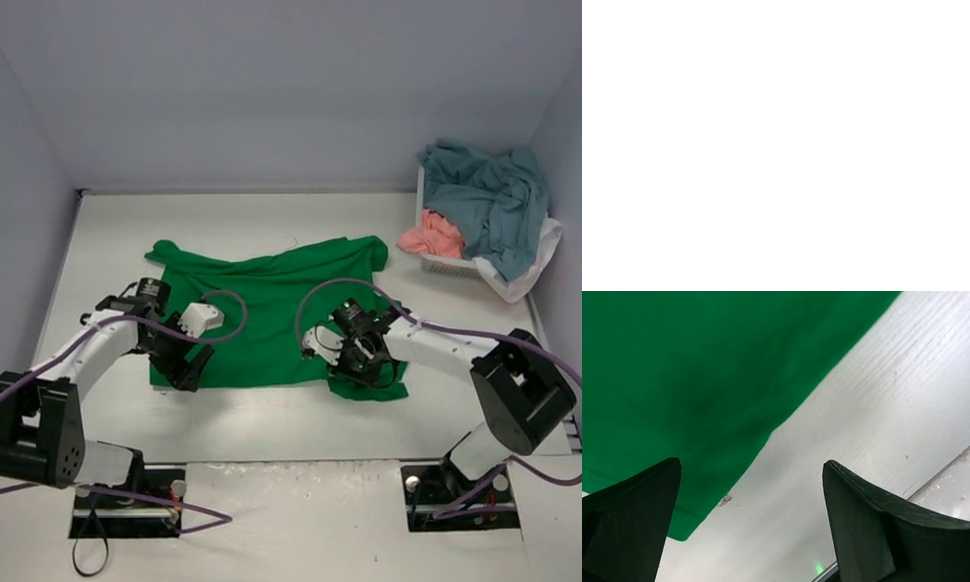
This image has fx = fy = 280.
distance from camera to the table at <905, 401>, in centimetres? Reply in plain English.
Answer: Close to 19.6 centimeters.
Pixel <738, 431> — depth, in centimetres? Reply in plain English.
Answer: Approximately 17.3 centimeters.
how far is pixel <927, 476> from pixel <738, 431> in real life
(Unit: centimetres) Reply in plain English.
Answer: It's about 16.9 centimeters.
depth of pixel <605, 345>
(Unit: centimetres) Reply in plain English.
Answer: Approximately 13.2 centimeters.
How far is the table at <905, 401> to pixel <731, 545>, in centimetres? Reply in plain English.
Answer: Looks like 17.1 centimeters.
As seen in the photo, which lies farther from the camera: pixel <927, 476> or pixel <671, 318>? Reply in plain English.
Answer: Pixel <927, 476> is farther.
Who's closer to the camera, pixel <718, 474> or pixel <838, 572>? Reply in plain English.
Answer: pixel <718, 474>
